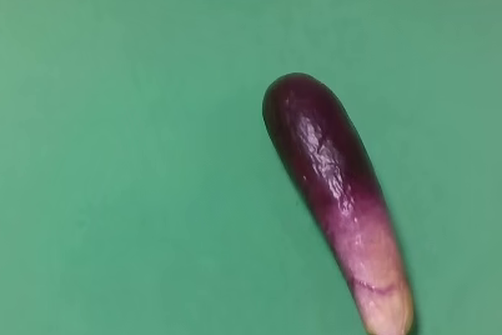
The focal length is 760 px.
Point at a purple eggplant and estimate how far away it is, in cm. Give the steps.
Position in the image: (314, 135)
Edges: (285, 77), (409, 329)
Apparent size = sqrt((409 - 285)**2 + (329 - 77)**2) = 281 px
Actual size ~ 12.4 cm
Depth = focal length * actual size / apparent size = 760 * 12.4 / 281 = 33.5 cm
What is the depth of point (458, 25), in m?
0.43
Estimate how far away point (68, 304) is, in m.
0.33
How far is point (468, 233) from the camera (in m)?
0.35
